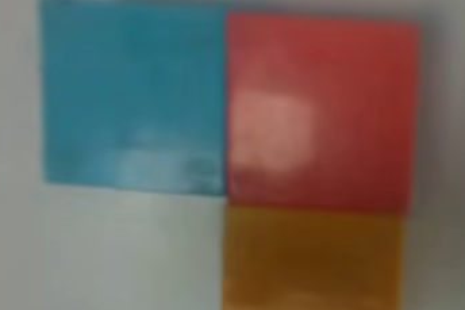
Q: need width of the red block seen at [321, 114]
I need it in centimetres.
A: 4.0
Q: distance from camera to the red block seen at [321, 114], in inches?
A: 7.0
